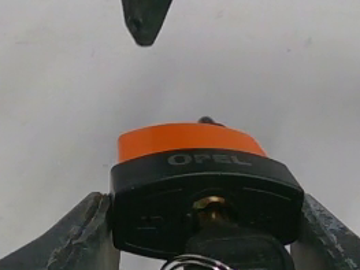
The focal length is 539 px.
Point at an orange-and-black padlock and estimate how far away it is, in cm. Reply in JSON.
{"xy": [204, 178], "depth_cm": 12.2}
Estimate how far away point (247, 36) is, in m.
0.502
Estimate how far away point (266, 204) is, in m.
0.128
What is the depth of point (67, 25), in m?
0.512
